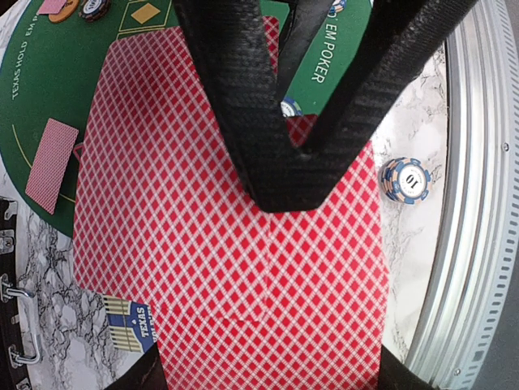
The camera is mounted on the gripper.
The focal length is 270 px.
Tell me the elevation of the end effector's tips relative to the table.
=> I'd estimate 137 mm.
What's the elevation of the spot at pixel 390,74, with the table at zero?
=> It's 189 mm up.
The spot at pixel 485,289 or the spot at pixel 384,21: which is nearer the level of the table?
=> It's the spot at pixel 485,289.
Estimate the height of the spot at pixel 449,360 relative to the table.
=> Its height is 0 mm.
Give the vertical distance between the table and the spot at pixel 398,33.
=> It's 194 mm up.
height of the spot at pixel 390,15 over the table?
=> Its height is 192 mm.
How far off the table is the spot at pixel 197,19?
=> Its height is 199 mm.
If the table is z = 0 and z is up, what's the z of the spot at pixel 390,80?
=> It's 188 mm up.
